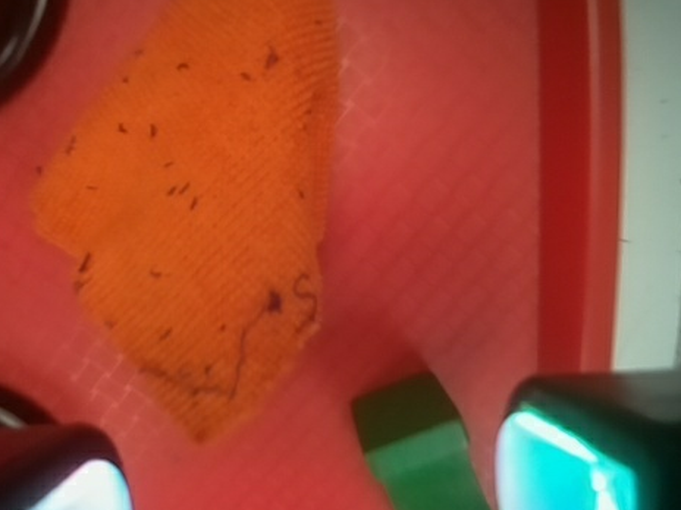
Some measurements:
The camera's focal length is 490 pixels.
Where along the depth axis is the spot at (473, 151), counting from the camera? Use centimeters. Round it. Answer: 15 cm.
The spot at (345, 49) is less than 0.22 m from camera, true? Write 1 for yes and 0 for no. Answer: 1
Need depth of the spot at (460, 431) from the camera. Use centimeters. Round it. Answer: 13 cm.
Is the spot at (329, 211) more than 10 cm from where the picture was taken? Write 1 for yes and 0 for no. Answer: 1
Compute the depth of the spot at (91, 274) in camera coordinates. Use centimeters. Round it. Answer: 11 cm.
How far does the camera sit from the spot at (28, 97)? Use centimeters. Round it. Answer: 13 cm.
